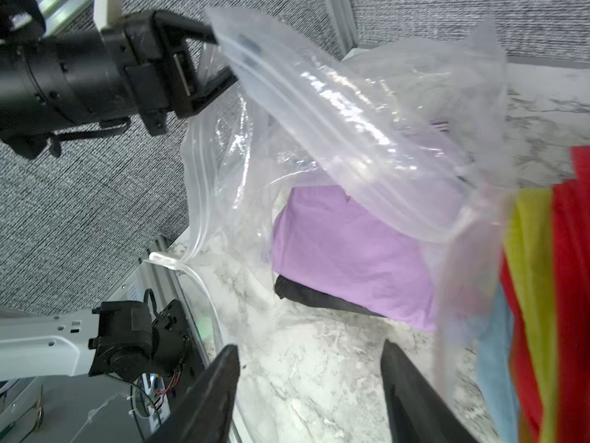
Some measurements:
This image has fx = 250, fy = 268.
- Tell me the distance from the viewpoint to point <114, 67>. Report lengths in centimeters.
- Approximately 18.7 centimeters
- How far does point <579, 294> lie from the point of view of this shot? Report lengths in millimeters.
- Approximately 157 millimeters
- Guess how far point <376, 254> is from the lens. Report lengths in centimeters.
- Approximately 33.0 centimeters
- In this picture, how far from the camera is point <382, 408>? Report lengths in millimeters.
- Approximately 291 millimeters
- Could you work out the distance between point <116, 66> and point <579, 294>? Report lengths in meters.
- Approximately 0.350 meters
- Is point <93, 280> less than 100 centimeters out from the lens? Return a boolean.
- True
